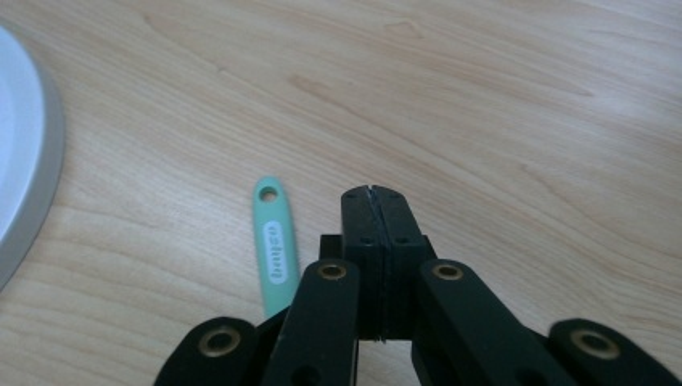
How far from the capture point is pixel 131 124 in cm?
16.1

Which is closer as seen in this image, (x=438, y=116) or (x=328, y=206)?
(x=328, y=206)

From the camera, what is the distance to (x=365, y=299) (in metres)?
0.078

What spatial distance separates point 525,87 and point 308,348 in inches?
7.07

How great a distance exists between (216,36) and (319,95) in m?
0.068

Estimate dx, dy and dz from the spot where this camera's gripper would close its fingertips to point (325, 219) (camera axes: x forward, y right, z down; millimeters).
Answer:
(34, -15, 5)

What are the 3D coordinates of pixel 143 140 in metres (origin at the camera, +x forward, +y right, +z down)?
(0.158, -0.089, -0.024)

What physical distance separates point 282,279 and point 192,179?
0.060 metres

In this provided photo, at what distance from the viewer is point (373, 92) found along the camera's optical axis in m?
0.174

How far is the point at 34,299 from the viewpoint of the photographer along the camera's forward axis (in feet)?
0.424

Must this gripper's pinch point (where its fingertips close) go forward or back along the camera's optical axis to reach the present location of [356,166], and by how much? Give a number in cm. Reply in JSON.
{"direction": "forward", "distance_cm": 4.4}

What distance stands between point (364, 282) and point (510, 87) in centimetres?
15.0

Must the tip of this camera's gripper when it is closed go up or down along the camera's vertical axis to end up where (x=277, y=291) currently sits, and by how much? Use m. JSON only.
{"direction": "down", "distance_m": 0.030}

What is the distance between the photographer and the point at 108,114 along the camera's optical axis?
6.40 inches

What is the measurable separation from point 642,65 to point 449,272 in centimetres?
20.3

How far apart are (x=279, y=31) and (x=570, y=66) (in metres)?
0.158

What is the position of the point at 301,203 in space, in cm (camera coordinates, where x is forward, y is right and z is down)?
(14.9, -1.6, 0.5)

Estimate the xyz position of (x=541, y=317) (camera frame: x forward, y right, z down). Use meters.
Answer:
(0.133, 0.077, 0.048)

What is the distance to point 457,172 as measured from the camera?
0.516 ft

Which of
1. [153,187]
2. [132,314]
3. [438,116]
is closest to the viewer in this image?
[132,314]

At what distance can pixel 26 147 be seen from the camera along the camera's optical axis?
14.3 cm

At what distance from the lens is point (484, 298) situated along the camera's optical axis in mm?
62

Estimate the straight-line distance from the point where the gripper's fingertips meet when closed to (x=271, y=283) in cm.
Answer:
4.8

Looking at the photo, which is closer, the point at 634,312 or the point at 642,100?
the point at 634,312

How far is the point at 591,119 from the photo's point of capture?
0.565 feet

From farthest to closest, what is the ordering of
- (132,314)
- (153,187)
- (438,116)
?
(438,116) → (153,187) → (132,314)
